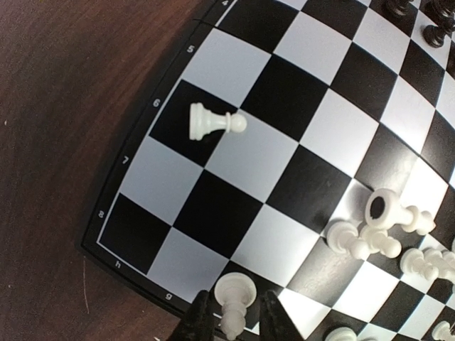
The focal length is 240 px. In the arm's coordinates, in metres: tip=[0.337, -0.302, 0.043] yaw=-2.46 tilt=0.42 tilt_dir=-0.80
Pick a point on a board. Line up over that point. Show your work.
Board: at (342, 90)
Spot straight below the gripper: (236, 301)
Gap right in the picture ≈ 0.050 m
Gap up in the picture ≈ 0.096 m
Picture right, in the arm's axes = (cos(yaw), sin(yaw)) = (cos(-2.46), sin(-2.46)) = (-0.777, -0.630)
Picture up, in the arm's axes = (-sin(yaw), cos(yaw)) = (0.630, -0.777)
Move = gap right × picture right + gap up × picture up = 0.050 × (-0.777, -0.630) + 0.096 × (0.630, -0.777) = (0.022, -0.106) m
Target = tip + move = (0.337, -0.302) + (0.022, -0.106) = (0.359, -0.408) m
Length of the move = √(0.022² + (-0.106)²) = 0.108 m
Lined up before moving (within 0.02 m)? 0.108 ≥ 0.02, so no
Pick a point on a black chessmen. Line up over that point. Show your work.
Black chessmen: at (402, 8)
Spot straight below the gripper: (236, 301)
Gap right in the picture ≈ 0.095 m
Gap up in the picture ≈ 0.152 m
Picture right, in the arm's axes = (cos(yaw), sin(yaw)) = (cos(-2.46), sin(-2.46)) = (-0.777, -0.630)
Picture up, in the arm's axes = (-sin(yaw), cos(yaw)) = (0.630, -0.777)
Move = gap right × picture right + gap up × picture up = 0.095 × (-0.777, -0.630) + 0.152 × (0.630, -0.777) = (0.022, -0.178) m
Target = tip + move = (0.337, -0.302) + (0.022, -0.178) = (0.359, -0.480) m
Length of the move = √(0.022² + (-0.178)²) = 0.179 m
Lined up before moving (within 0.02 m)? 0.179 ≥ 0.02, so no
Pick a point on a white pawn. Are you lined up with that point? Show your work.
White pawn: at (204, 122)
Spot straight below the gripper: (236, 301)
Gap right in the picture ≈ -0.014 m
Gap up in the picture ≈ 0.075 m
Picture right, in the arm's axes = (cos(yaw), sin(yaw)) = (cos(-2.46), sin(-2.46)) = (-0.777, -0.630)
Picture up, in the arm's axes = (-sin(yaw), cos(yaw)) = (0.630, -0.777)
Move = gap right × picture right + gap up × picture up = -0.014 × (-0.777, -0.630) + 0.075 × (0.630, -0.777) = (0.058, -0.049) m
Target = tip + move = (0.337, -0.302) + (0.058, -0.049) = (0.395, -0.351) m
Length of the move = √(0.058² + (-0.049)²) = 0.076 m
Lined up (within 0.02 m)? 0.076 ≥ 0.02, so no
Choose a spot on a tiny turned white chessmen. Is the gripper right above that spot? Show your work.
Tiny turned white chessmen: at (384, 211)
Spot straight below the gripper: (236, 301)
Gap right in the picture ≈ 0.064 m
Gap up in the picture ≈ 0.038 m
Picture right, in the arm's axes = (cos(yaw), sin(yaw)) = (cos(-2.46), sin(-2.46)) = (-0.777, -0.630)
Picture up, in the arm's axes = (-sin(yaw), cos(yaw)) = (0.630, -0.777)
Move = gap right × picture right + gap up × picture up = 0.064 × (-0.777, -0.630) + 0.038 × (0.630, -0.777) = (-0.026, -0.070) m
Target = tip + move = (0.337, -0.302) + (-0.026, -0.070) = (0.311, -0.372) m
Length of the move = √((-0.026)² + (-0.070)²) = 0.075 m
Lined up (within 0.02 m)? 0.075 ≥ 0.02, so no
